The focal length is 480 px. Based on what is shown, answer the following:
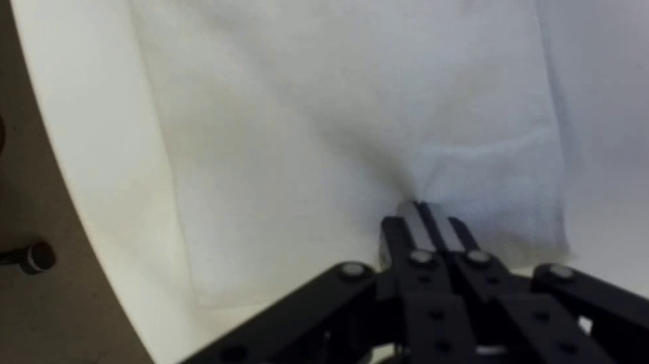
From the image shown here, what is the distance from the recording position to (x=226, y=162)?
0.635ft

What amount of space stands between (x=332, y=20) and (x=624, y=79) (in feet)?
0.353

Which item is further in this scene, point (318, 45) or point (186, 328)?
point (186, 328)

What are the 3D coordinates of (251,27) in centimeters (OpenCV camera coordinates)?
(-2.7, -5.7, 17.9)

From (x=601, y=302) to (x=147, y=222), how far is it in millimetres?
175

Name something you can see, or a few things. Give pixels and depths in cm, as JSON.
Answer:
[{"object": "towel", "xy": [303, 79], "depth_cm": 17.9}]

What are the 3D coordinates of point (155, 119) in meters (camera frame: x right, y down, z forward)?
(-0.070, -0.026, 0.202)

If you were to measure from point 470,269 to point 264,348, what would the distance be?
0.195 ft

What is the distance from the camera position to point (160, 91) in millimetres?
192

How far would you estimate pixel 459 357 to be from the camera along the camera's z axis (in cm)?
8.6

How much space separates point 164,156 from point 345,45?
90mm

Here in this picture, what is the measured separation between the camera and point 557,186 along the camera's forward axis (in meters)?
0.176

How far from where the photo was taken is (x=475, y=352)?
8.8 centimetres

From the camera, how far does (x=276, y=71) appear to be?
0.181 meters

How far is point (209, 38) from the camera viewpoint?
0.600 ft

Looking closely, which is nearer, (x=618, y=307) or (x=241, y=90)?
(x=618, y=307)

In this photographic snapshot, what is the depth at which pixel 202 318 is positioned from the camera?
0.707ft
